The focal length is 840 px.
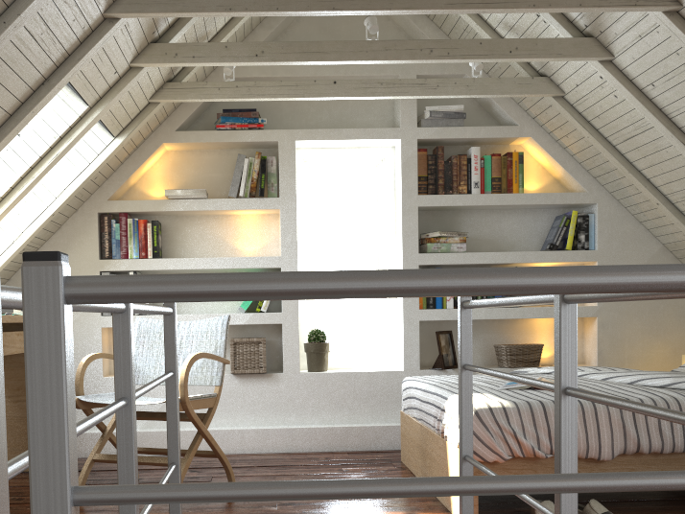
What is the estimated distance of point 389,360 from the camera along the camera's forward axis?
5075mm

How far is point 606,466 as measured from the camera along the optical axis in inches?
122

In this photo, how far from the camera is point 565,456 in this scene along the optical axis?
1.53 m

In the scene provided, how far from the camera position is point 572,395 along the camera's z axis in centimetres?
151

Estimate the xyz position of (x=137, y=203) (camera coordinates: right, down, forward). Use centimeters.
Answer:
(-116, -30, 480)

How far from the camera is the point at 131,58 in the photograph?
12.1ft

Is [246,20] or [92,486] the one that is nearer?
[92,486]

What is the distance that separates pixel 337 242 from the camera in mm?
5257

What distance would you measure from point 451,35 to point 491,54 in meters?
1.18

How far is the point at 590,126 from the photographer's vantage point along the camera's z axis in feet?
15.0

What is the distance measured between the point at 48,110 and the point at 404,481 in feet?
11.1

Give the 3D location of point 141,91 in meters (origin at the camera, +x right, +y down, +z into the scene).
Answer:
(-0.97, -0.79, 4.13)

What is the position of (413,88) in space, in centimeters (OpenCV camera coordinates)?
(35, -84, 445)

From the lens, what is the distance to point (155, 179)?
16.5 ft

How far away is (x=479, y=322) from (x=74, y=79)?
281cm

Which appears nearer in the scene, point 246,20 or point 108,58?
point 108,58

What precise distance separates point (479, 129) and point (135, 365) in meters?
2.40

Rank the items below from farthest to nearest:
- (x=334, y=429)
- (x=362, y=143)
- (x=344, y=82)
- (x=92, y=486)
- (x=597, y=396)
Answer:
(x=362, y=143) > (x=334, y=429) > (x=344, y=82) > (x=597, y=396) > (x=92, y=486)

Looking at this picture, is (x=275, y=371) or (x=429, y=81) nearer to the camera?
(x=429, y=81)

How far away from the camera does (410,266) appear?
16.2 feet

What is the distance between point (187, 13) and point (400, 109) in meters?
2.02

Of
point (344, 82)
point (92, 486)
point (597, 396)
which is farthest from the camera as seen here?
point (344, 82)

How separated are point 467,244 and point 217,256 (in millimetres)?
1499
